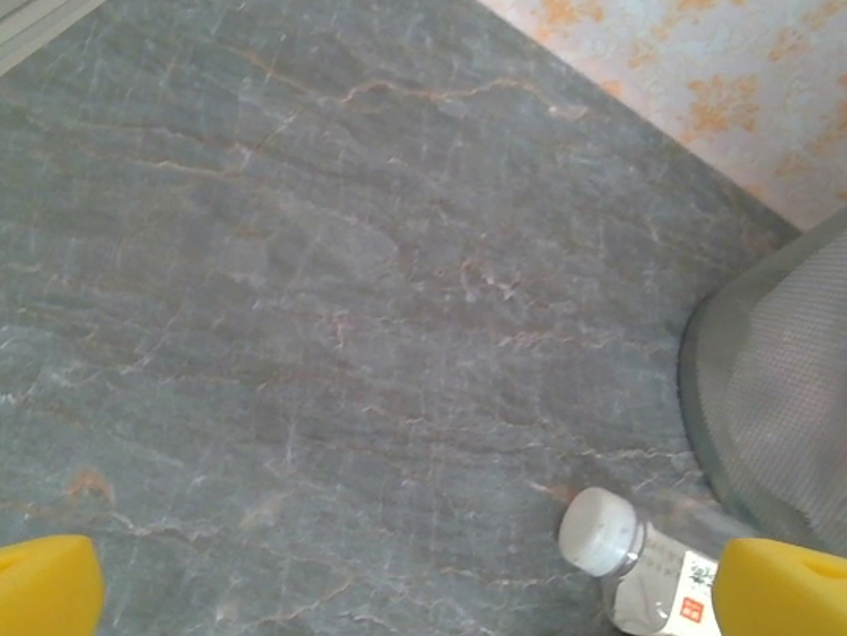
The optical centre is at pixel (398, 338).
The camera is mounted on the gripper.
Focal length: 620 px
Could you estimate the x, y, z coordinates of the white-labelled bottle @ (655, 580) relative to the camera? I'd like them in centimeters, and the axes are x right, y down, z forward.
[12.2, 11.5, 29.2]
